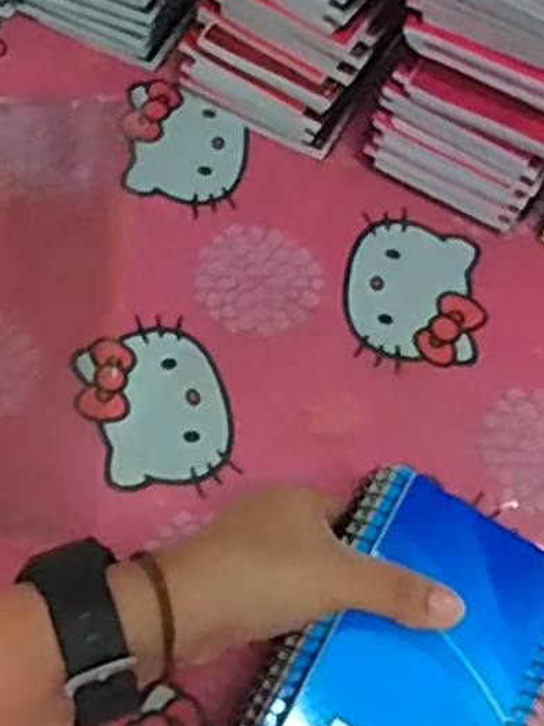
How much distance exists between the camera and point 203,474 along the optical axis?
1.585 ft

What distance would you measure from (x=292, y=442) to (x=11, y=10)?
31.5 centimetres

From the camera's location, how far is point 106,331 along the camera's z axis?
0.509 meters

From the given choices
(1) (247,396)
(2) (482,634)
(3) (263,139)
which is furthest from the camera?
(3) (263,139)

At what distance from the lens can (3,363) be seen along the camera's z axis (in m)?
0.501

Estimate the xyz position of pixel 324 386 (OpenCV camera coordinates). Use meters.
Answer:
(0.026, 0.011, 0.502)

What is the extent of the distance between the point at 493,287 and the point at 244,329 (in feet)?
0.441

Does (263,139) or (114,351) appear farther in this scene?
(263,139)

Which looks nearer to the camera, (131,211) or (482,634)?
(482,634)

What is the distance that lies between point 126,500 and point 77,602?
125 millimetres

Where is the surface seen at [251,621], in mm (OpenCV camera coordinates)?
(-8, 95, 371)

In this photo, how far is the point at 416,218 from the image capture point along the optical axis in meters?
0.538

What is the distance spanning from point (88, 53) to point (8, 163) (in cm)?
8.5

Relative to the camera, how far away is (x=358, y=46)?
19.20 inches

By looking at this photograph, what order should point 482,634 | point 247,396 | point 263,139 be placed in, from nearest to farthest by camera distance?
point 482,634, point 247,396, point 263,139

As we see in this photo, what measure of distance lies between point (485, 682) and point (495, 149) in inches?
9.98

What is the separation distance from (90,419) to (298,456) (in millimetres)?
104

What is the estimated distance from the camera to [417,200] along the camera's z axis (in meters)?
0.541

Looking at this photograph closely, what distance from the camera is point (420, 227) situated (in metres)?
0.538

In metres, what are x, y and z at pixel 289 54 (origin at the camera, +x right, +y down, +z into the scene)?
(0.009, -0.162, 0.510)

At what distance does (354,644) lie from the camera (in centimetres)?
38.6

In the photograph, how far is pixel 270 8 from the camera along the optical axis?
1.610 feet
